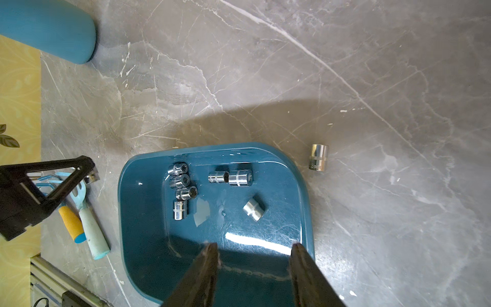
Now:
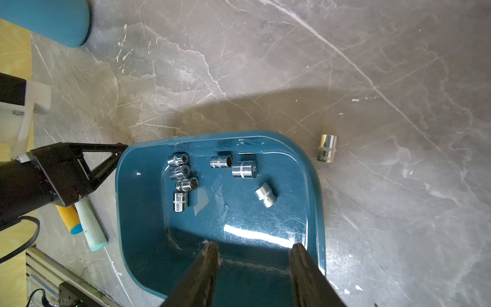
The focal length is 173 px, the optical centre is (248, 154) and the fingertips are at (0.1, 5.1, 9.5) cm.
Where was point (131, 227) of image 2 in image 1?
[133, 235]
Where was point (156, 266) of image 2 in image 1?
[157, 274]
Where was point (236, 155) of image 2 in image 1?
[233, 165]
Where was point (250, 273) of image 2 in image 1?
[248, 279]
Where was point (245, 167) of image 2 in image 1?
[241, 176]
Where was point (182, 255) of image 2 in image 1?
[182, 263]
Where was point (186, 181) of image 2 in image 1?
[186, 190]
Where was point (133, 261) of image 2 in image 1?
[134, 269]
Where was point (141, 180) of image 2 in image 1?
[142, 190]
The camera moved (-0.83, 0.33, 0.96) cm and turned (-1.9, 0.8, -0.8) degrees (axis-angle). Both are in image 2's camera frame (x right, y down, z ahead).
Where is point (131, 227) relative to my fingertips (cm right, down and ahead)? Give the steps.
Match in image 1: (133, 235)
Lens distortion: small
With the camera's turn undone = (133, 235) rotated by (1.9, -0.8, 0.8) degrees = (130, 227)
Disparity in x = 130 − 131 = -1 px, too small to triangulate
Depth ≈ 22.8 cm
Right of the camera ≈ -15.5 cm
Down from the camera ≈ 9.0 cm
From the fingertips = (right, down, depth) − fingertips = (-15.5, 9.0, 22.8) − (0.1, 5.1, 9.5) = (-15.6, 3.9, 13.3) cm
Between the fingers? no
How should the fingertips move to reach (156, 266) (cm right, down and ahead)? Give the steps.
Match in image 1: (157, 274)
Lens distortion: small
With the camera's turn undone = (157, 274) rotated by (1.9, -0.8, 0.8) degrees = (154, 265)
Disparity in x = 154 − 156 = -2 px, too small to triangulate
Depth ≈ 23.0 cm
Right of the camera ≈ -12.3 cm
Down from the camera ≈ 14.1 cm
From the fingertips = (right, down, depth) − fingertips = (-12.3, 14.1, 23.0) − (0.1, 5.1, 9.5) = (-12.4, 9.0, 13.5) cm
Between the fingers? no
